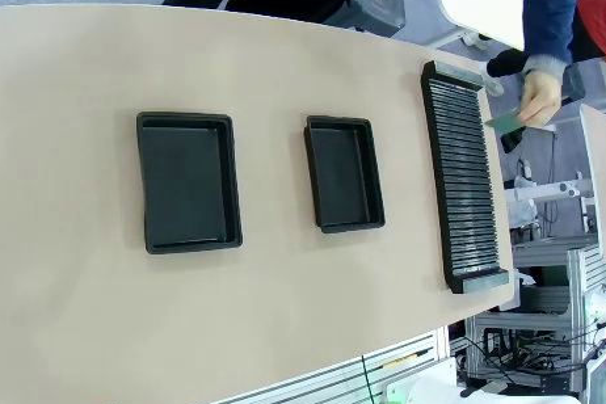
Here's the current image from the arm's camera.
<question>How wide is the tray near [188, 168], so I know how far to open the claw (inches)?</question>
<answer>5.1 in.</answer>
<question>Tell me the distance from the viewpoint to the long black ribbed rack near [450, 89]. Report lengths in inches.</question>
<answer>35.7 in.</answer>
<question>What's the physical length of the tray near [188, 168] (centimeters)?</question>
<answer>19.1 cm.</answer>
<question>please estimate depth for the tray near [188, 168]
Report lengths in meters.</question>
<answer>0.653 m.</answer>
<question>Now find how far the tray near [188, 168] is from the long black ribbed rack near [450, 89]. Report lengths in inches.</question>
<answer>24.8 in.</answer>
